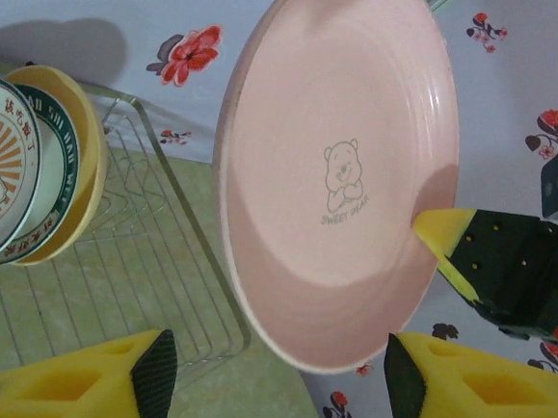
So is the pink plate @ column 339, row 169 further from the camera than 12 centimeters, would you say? Yes
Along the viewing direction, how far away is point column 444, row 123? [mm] It's roughly 252 millimeters from the lens.
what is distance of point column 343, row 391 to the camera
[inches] Its depth is about 28.3 inches.
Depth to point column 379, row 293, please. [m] I'd say 0.235 meters.
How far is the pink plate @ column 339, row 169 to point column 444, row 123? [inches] I'd say 3.7 inches.
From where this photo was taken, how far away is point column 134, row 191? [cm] The depth is 62.2 centimeters.
